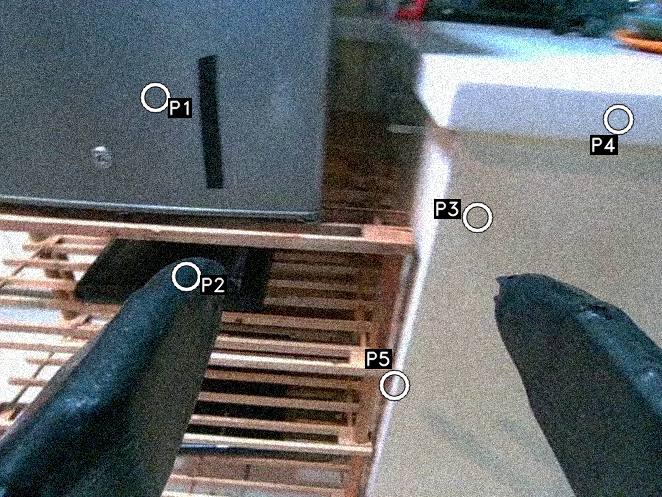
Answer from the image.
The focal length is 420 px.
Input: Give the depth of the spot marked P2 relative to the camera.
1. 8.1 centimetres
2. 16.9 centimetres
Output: 1.
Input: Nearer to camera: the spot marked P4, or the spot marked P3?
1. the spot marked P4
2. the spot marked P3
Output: 1.
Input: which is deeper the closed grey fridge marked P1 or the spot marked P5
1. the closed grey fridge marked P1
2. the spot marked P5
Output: 2.
